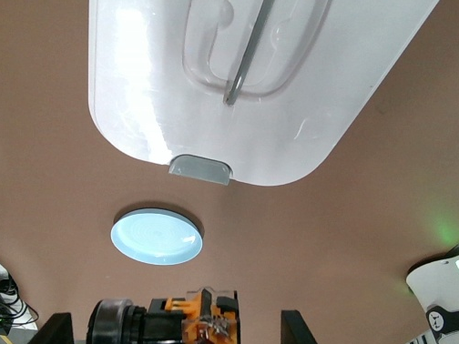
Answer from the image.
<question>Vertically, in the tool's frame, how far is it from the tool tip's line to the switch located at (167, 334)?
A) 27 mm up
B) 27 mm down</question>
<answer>B)</answer>
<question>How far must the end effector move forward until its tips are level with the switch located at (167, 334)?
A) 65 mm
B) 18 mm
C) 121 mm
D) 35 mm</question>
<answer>D)</answer>
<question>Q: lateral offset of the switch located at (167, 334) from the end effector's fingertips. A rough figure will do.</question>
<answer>8 mm to the left.</answer>
